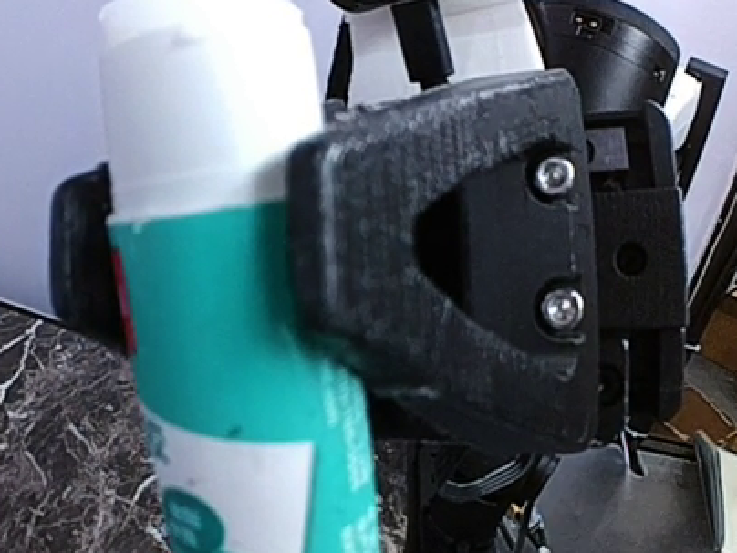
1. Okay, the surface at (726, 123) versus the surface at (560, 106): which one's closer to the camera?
The surface at (560, 106), I think.
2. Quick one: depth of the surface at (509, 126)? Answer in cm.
About 8 centimeters from the camera.
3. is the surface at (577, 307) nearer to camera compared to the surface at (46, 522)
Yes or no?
Yes.
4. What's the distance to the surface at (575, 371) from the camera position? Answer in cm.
Depth: 10 centimeters.
